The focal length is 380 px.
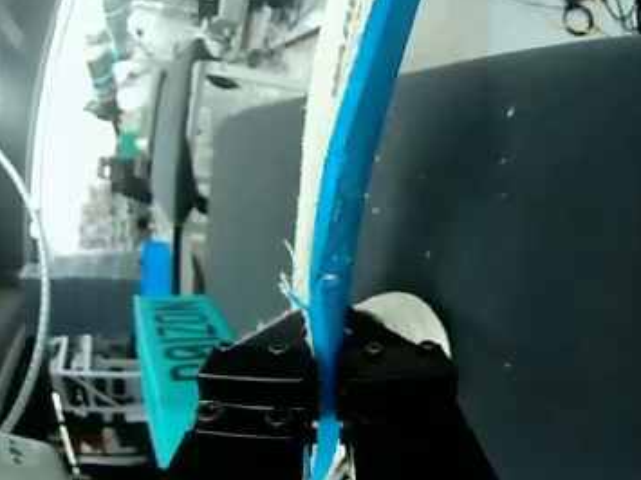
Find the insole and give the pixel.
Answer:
(371, 38)

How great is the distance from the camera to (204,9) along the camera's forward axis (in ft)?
9.937

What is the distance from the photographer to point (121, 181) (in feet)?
14.844

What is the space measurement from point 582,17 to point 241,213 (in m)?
0.864

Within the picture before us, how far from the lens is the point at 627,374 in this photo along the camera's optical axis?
132mm

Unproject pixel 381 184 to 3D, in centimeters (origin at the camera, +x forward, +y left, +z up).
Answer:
(29.6, -4.8, 4.3)

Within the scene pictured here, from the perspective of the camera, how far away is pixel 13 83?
10.998ft

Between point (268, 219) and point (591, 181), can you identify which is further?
point (268, 219)

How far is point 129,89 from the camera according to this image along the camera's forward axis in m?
4.316

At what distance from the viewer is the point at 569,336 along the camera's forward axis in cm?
16.3

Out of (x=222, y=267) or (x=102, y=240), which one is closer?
(x=222, y=267)

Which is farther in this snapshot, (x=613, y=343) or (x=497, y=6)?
(x=497, y=6)

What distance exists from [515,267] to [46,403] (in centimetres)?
508.6

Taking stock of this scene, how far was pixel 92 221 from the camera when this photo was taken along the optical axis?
4.612 metres

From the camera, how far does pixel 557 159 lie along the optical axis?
6.62 inches

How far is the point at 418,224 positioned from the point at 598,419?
17.8 centimetres

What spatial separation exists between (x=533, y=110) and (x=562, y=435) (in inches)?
7.19

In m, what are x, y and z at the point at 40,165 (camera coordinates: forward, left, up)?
(4.044, 3.766, 0.829)
